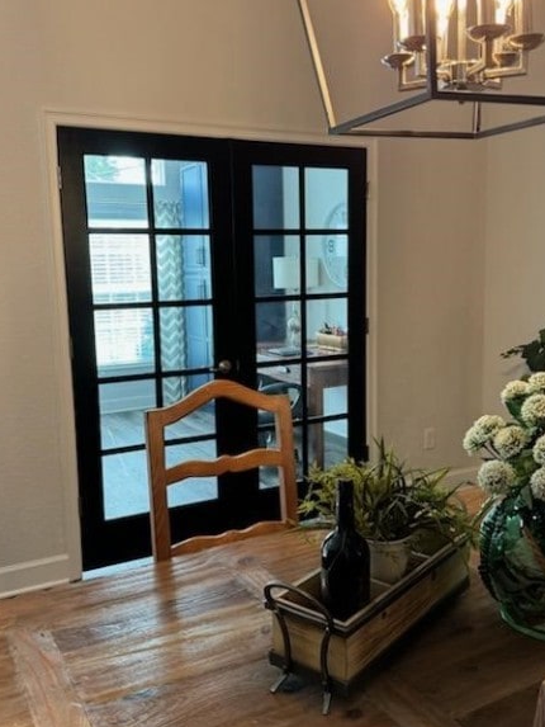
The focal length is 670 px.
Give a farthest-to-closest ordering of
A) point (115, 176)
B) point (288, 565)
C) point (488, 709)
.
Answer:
point (115, 176) > point (288, 565) > point (488, 709)

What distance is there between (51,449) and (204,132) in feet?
5.21

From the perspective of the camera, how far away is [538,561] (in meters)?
1.17

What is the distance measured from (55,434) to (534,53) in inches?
120

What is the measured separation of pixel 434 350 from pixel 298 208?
1192mm

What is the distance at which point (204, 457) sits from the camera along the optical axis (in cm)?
331

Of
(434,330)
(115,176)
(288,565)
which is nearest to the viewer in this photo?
(288,565)

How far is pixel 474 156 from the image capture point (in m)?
3.85

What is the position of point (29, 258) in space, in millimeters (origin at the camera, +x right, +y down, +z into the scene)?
(-1015, -440, 2792)

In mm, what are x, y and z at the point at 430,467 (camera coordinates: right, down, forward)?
(939, 618, 4006)

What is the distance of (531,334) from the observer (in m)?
3.74

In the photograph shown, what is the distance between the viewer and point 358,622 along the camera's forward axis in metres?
1.07

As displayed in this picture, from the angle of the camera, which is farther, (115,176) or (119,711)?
(115,176)

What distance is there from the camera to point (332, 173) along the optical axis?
345 cm

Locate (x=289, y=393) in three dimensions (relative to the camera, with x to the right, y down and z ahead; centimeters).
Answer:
(9, 16, 351)

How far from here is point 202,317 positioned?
321 cm

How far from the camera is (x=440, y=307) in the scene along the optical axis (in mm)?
3871

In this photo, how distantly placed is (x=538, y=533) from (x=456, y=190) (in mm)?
3022

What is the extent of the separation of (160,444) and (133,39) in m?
2.01

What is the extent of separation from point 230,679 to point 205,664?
6 centimetres

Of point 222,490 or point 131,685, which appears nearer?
point 131,685

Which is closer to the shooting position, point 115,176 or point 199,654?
point 199,654

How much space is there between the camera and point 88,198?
9.49 ft
